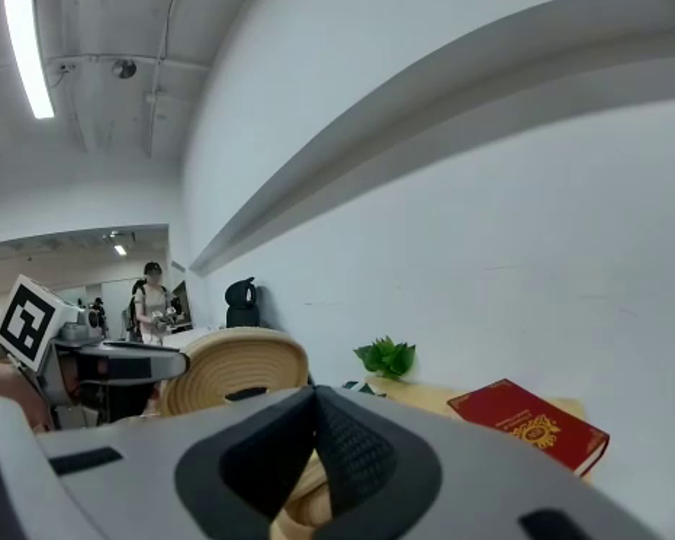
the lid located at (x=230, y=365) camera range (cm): 24.1
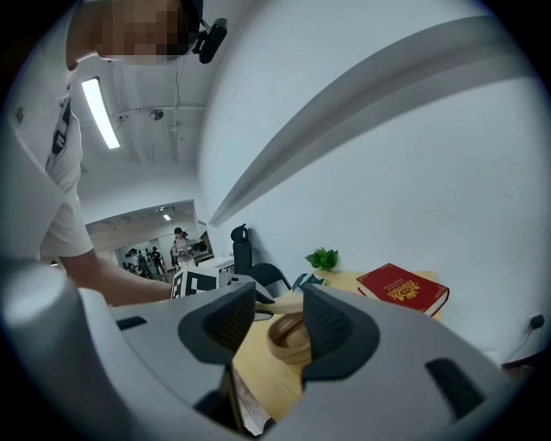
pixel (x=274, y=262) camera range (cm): 117.4
